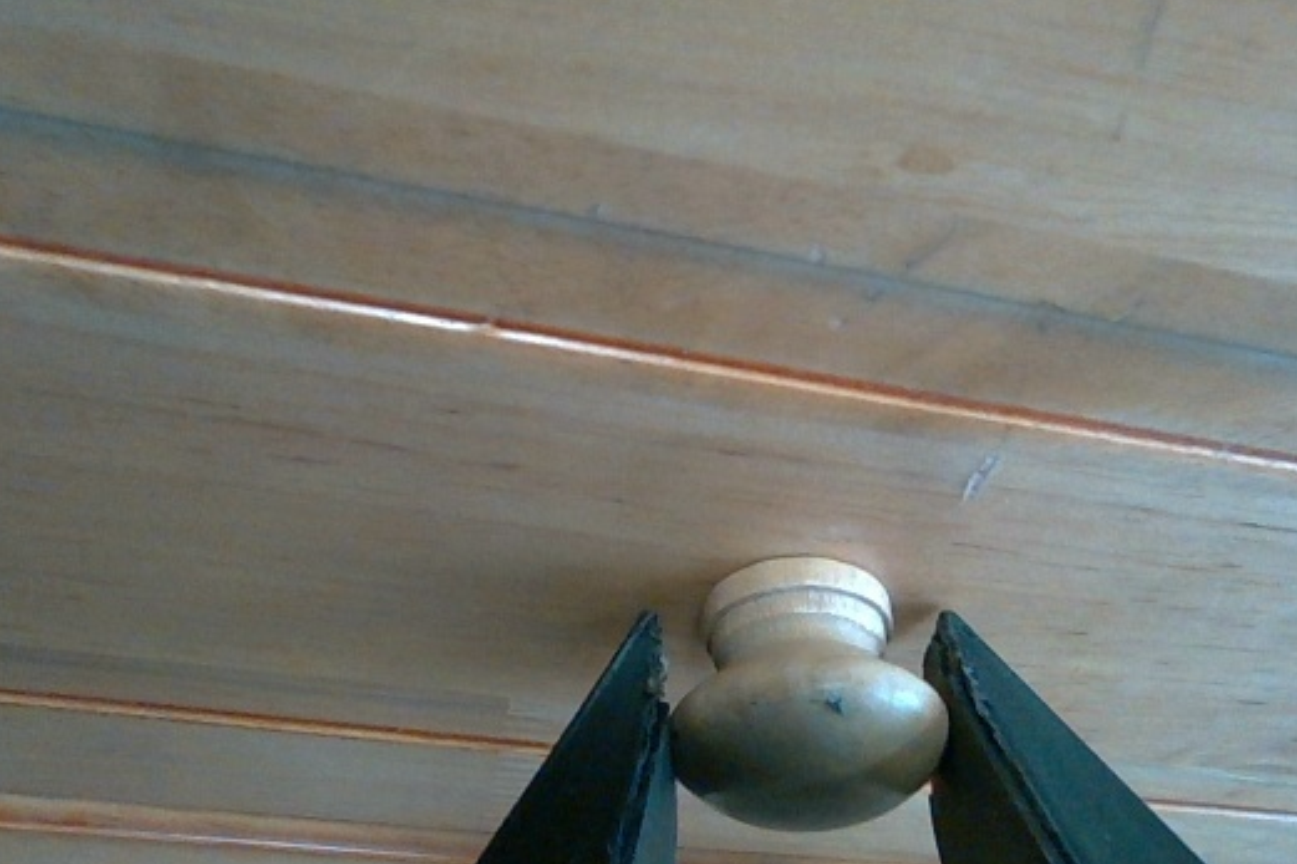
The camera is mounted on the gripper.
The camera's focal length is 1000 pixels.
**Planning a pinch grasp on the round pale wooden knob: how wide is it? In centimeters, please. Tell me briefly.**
I'd estimate 2.1 centimeters.

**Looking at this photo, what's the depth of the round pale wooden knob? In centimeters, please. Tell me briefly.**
About 8.1 centimeters.

